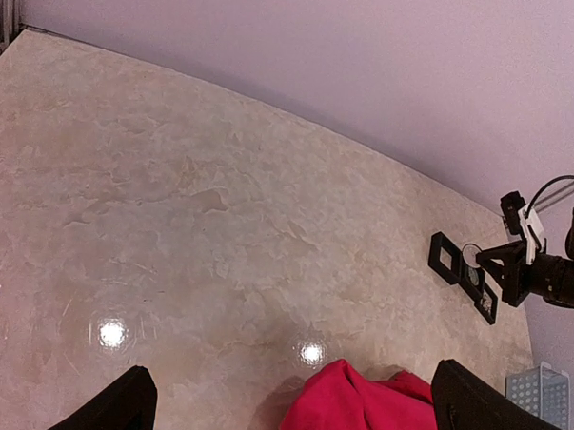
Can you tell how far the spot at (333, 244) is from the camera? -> 428 mm
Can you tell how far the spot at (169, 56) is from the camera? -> 421 mm
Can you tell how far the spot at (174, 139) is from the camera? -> 376 mm
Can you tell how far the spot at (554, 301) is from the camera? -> 333 mm
